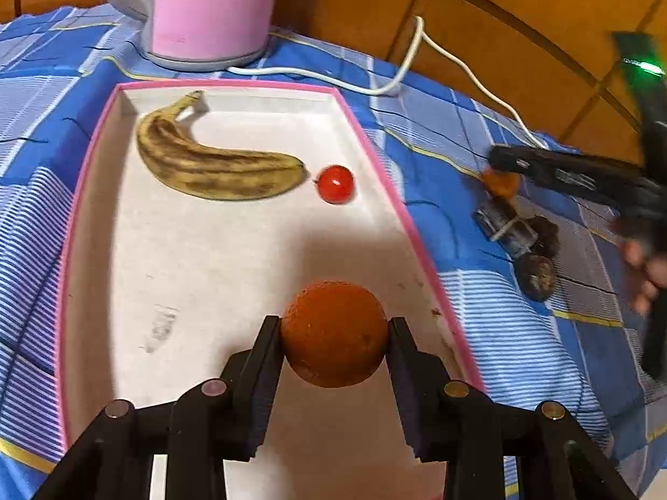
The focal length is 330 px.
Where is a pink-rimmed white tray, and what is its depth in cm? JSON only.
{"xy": [239, 94], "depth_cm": 24.4}
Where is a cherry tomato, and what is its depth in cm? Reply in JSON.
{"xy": [336, 184], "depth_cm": 20.7}
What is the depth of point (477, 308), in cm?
19.5
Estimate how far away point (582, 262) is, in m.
0.315
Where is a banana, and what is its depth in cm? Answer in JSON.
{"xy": [212, 164], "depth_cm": 17.7}
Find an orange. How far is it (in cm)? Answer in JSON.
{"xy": [333, 334], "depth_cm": 10.0}
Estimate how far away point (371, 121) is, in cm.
30.0
